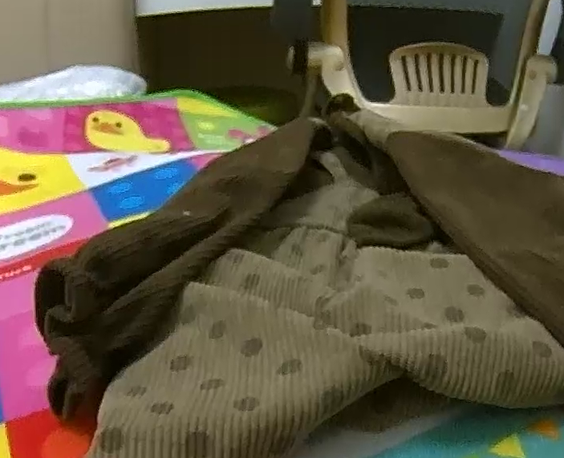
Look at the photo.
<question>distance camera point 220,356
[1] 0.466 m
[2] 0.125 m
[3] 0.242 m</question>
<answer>3</answer>
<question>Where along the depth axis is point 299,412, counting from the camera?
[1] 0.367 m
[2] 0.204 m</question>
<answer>2</answer>
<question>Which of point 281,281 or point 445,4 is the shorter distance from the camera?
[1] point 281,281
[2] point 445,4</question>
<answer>1</answer>
